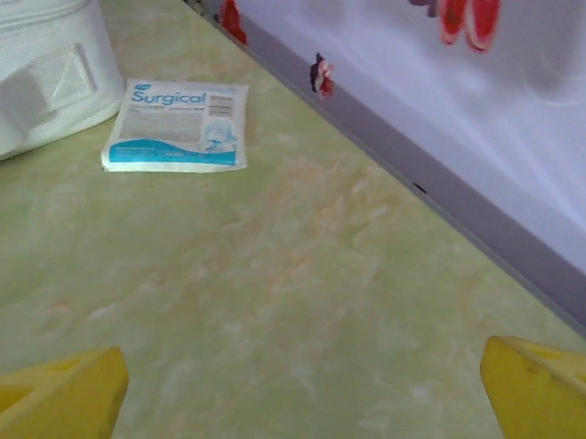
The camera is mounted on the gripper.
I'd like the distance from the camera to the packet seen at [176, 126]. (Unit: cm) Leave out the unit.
26.4

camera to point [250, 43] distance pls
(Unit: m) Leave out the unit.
0.439

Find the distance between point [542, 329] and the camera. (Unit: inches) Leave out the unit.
8.1

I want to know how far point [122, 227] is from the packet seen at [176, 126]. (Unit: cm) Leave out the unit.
8.9

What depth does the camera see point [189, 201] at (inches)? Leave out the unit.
9.2

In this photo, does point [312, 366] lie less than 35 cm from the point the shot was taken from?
yes

